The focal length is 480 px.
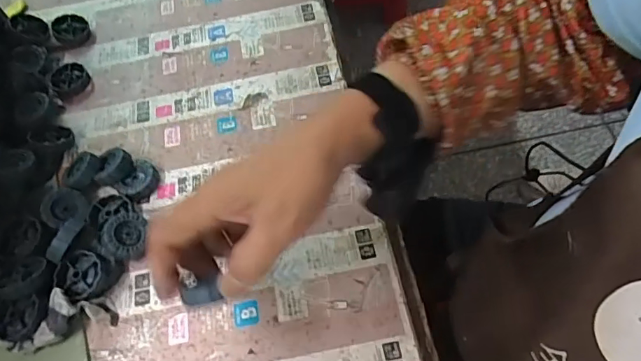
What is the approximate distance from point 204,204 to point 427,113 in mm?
161

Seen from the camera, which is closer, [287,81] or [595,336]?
[595,336]

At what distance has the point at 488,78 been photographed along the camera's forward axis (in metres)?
0.323

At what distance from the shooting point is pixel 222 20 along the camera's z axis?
0.534 m

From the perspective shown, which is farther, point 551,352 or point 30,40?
point 30,40

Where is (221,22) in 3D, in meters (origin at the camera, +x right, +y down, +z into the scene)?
(-0.111, -0.178, 0.534)

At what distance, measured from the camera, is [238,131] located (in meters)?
0.466

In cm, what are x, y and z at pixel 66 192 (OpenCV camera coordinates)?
(-22.9, 1.1, 42.9)

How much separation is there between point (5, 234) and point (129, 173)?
0.374 ft

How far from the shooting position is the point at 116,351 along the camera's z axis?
0.374 metres

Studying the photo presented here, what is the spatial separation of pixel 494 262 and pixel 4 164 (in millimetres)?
450

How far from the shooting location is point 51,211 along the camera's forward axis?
41.6cm

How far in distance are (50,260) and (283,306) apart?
0.633 feet

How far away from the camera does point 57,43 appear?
0.534 meters

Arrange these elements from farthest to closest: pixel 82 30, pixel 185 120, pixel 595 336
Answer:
pixel 82 30 → pixel 185 120 → pixel 595 336

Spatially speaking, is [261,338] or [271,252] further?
[261,338]

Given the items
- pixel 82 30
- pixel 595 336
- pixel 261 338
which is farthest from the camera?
pixel 82 30

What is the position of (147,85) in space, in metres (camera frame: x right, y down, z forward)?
(-0.184, -0.101, 0.504)

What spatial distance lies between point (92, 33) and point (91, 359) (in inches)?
14.48

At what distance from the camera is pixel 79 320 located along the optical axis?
384 mm

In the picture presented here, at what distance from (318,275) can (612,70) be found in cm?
26.3

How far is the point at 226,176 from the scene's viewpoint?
0.945 feet

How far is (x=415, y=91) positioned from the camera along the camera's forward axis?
322mm
